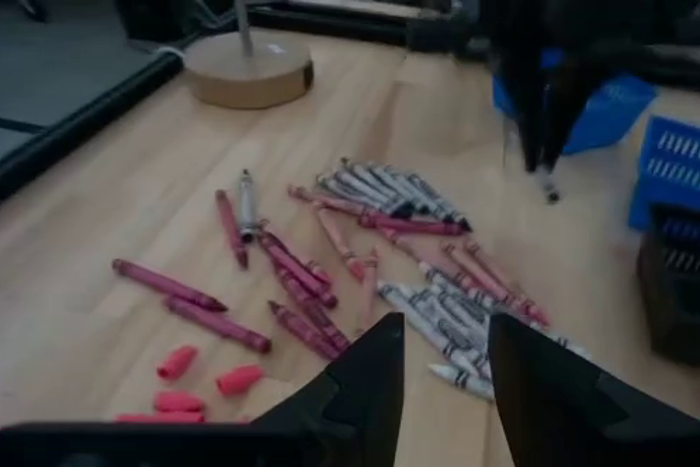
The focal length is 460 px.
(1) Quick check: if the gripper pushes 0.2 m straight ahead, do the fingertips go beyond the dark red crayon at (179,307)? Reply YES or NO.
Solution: YES
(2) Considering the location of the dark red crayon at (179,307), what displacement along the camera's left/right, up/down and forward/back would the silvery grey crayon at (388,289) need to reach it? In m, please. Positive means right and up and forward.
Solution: -0.132, -0.010, -0.026
